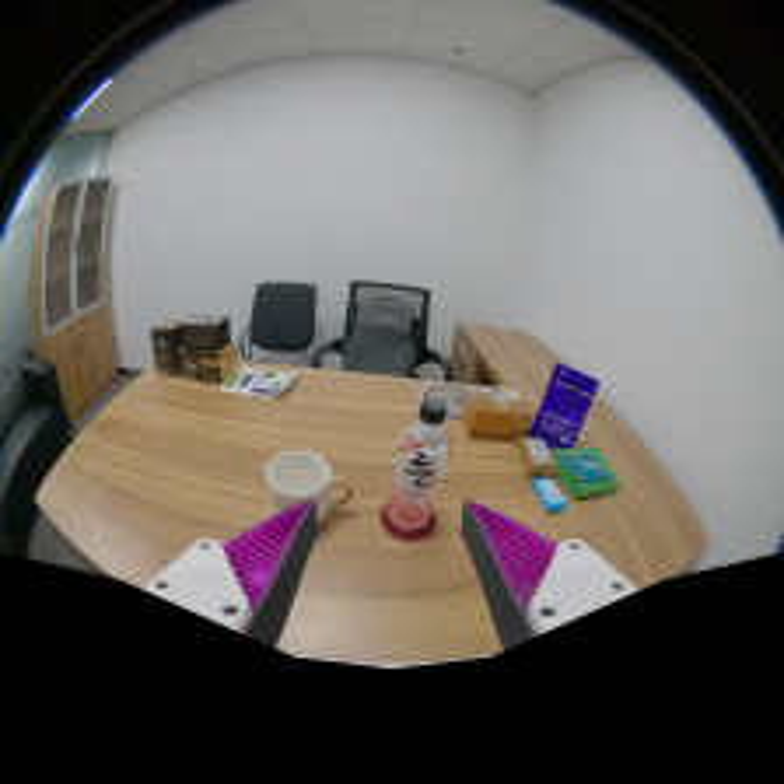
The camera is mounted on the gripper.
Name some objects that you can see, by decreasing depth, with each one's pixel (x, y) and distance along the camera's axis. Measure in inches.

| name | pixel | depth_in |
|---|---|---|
| black office chair | [281, 313] | 63.1 |
| black office chair | [386, 323] | 55.1 |
| wooden cabinet | [467, 362] | 54.6 |
| black box | [197, 330] | 25.7 |
| purple pouch | [561, 414] | 25.5 |
| orange box | [491, 418] | 25.4 |
| brown snack package | [537, 460] | 22.4 |
| blue small packet | [582, 467] | 21.9 |
| blue small packet | [547, 491] | 19.8 |
| white mug | [292, 477] | 17.0 |
| clear plastic bottle | [411, 512] | 15.7 |

